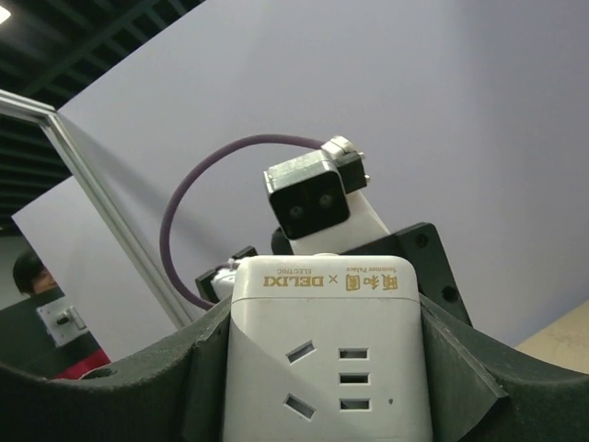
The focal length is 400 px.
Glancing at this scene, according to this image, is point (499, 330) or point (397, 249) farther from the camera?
point (499, 330)

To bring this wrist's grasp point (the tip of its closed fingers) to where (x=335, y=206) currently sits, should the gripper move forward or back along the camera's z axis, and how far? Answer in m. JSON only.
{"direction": "forward", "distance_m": 0.086}

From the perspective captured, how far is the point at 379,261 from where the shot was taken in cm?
11.7

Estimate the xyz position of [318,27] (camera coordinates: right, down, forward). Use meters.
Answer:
(0.050, -0.389, 0.801)

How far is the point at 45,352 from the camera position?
101.2 centimetres

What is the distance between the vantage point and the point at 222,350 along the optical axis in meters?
0.102

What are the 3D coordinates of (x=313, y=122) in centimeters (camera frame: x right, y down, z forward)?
(3.9, -19.9, 80.6)

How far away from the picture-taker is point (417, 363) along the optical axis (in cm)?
10.4

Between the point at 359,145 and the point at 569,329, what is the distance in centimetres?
51.0

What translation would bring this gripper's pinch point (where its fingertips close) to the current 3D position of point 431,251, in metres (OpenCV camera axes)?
(0.061, -0.011, 0.061)

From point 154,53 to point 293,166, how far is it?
764 millimetres

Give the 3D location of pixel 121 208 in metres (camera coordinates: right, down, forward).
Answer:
(-0.364, -0.026, 0.879)

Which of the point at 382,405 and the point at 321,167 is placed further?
the point at 321,167

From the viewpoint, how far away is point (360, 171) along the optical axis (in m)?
0.229

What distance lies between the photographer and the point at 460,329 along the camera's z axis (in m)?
0.093

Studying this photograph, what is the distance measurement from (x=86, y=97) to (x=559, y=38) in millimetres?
966

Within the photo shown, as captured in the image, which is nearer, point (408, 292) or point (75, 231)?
point (408, 292)

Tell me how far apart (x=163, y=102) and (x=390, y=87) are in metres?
0.469

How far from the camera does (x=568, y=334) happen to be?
0.639 meters

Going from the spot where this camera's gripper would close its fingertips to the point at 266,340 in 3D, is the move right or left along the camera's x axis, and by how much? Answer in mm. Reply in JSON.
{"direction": "left", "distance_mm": 20}

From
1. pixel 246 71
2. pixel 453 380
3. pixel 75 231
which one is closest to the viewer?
pixel 453 380

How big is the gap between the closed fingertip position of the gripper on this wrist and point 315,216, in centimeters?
9.3

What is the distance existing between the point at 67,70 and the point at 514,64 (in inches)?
94.73

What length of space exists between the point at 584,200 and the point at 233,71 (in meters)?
0.741

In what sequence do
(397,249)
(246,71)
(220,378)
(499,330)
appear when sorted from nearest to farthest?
(220,378) < (397,249) < (499,330) < (246,71)

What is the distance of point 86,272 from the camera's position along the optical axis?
94.1cm

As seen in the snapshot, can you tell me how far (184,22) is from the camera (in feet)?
2.789
